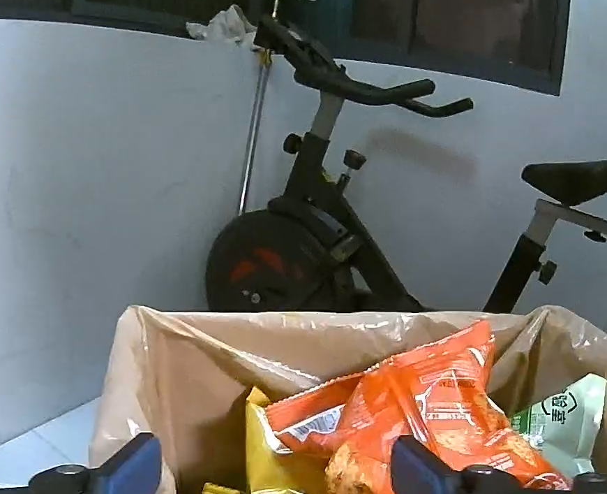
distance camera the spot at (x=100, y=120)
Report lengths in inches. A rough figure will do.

45 in or so.

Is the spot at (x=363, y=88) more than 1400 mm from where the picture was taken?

No

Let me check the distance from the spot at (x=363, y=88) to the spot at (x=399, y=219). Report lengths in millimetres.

It comes to 538 mm.

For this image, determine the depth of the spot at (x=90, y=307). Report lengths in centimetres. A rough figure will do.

The camera is 123 cm from the spot at (x=90, y=307).

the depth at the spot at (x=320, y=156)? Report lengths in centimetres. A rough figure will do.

Around 128 cm.

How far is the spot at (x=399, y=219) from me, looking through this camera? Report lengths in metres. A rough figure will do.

Approximately 1.46 m.

